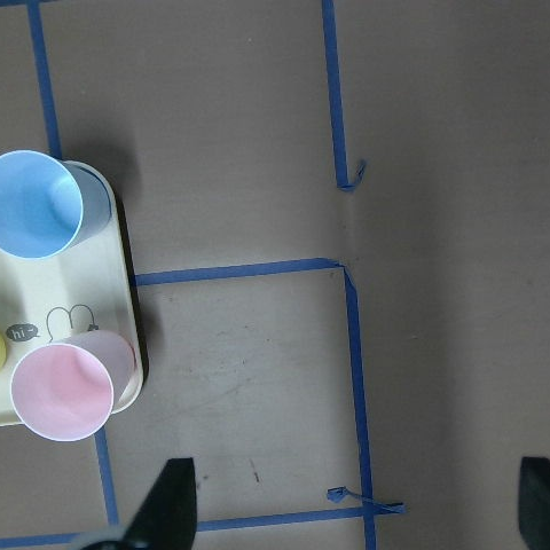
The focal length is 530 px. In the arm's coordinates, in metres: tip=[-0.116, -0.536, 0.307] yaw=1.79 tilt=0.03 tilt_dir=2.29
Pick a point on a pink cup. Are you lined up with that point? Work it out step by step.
Pink cup: at (68, 384)
Where the gripper would land: (329, 307)
Gap right in the picture ≈ -0.222 m
Gap up in the picture ≈ -0.055 m
Picture right, in the arm's axes = (cos(yaw), sin(yaw)) = (cos(1.79), sin(1.79)) = (-0.217, 0.976)
Picture up, in the arm's axes = (-sin(yaw), cos(yaw)) = (-0.976, -0.217)
Move = gap right × picture right + gap up × picture up = -0.222 × (-0.217, 0.976) + (-0.055) × (-0.976, -0.217) = (0.102, -0.205) m
Target = tip + move = (-0.116, -0.536) + (0.102, -0.205) = (-0.014, -0.741) m
Distance to move = √(0.102² + (-0.205)²) = 0.229 m
Lined up (within 0.02 m)? 0.229 ≥ 0.02, so no
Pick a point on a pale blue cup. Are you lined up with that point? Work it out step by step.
Pale blue cup: at (39, 205)
Where the gripper would land: (329, 307)
Gap right in the picture ≈ -0.238 m
Gap up in the picture ≈ 0.094 m
Picture right, in the arm's axes = (cos(yaw), sin(yaw)) = (cos(1.79), sin(1.79)) = (-0.217, 0.976)
Picture up, in the arm's axes = (-sin(yaw), cos(yaw)) = (-0.976, -0.217)
Move = gap right × picture right + gap up × picture up = -0.238 × (-0.217, 0.976) + 0.094 × (-0.976, -0.217) = (-0.040, -0.253) m
Target = tip + move = (-0.116, -0.536) + (-0.040, -0.253) = (-0.156, -0.789) m
Distance to move = √((-0.040)² + (-0.253)²) = 0.256 m
Lined up (within 0.02 m)? 0.256 ≥ 0.02, so no
